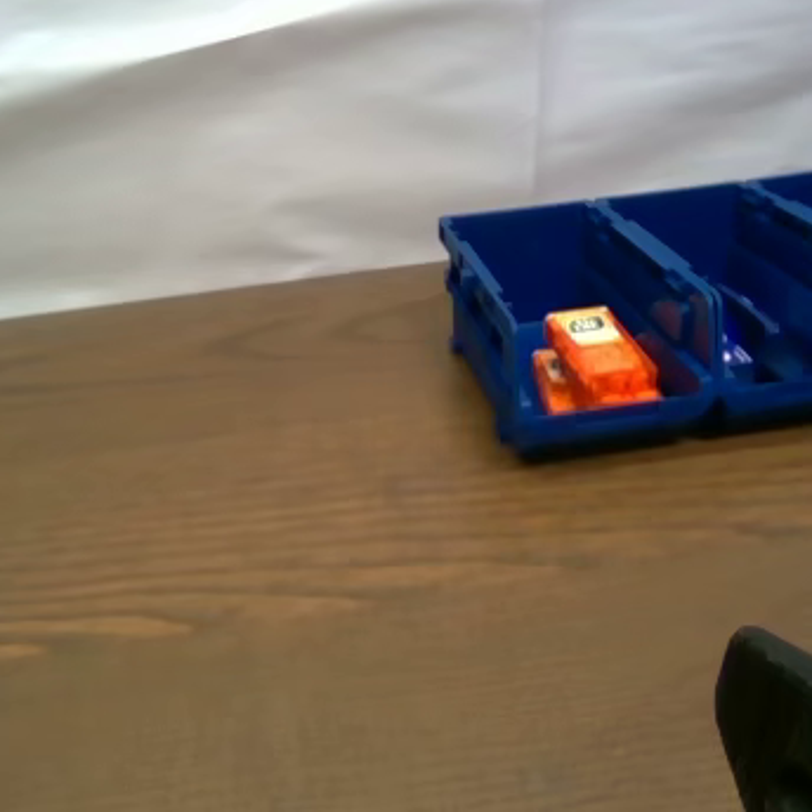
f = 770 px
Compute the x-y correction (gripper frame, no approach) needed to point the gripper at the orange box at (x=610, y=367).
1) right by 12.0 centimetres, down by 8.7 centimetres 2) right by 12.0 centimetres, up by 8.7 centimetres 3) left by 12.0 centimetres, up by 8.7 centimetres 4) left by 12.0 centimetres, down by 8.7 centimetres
1) right by 12.0 centimetres, down by 8.7 centimetres
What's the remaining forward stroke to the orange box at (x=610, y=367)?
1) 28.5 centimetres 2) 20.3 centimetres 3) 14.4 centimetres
1) 28.5 centimetres
